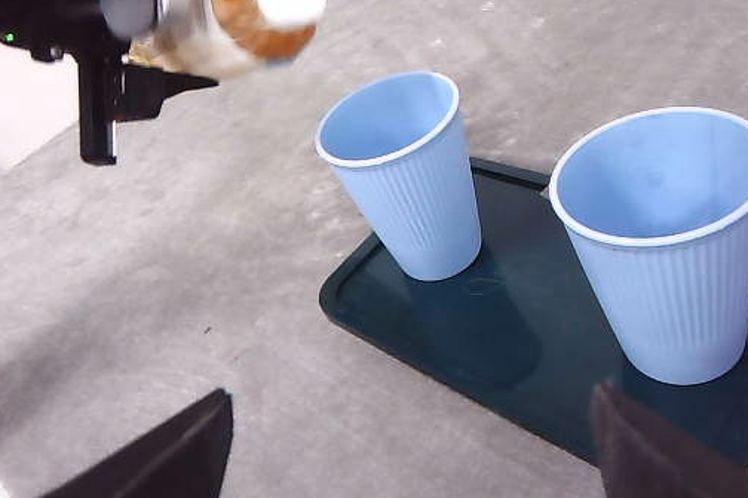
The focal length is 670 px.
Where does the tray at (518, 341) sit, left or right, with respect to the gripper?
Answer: right
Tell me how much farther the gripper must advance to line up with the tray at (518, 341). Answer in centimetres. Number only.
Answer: 21.1
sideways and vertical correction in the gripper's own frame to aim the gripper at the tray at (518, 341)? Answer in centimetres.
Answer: 5.7 right; 10.4 down
